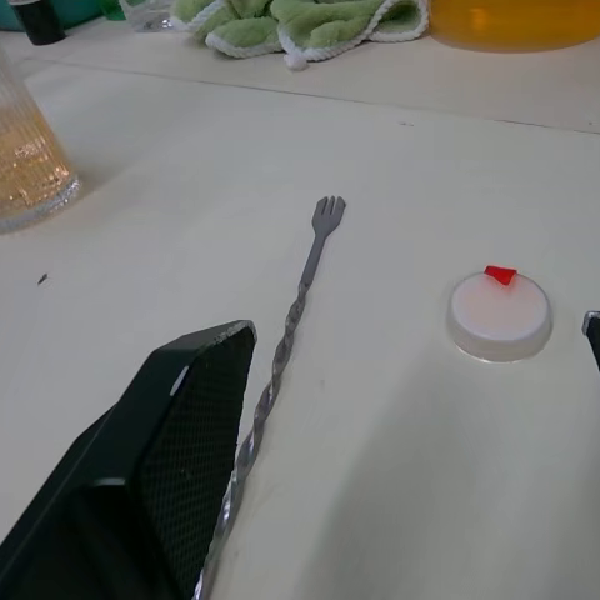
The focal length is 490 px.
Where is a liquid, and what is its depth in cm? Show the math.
Location: (25, 180)
Endpoints: (26, 109), (26, 223)
Apparent size = 223 - 109 = 114 px
True size ≈ 6.1 cm
Distance = focal length × true size / apparent size = 490 × 6.1 / 114 = 26.2 cm
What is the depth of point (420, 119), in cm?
31.6
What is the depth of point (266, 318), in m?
0.197
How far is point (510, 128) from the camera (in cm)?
29.5
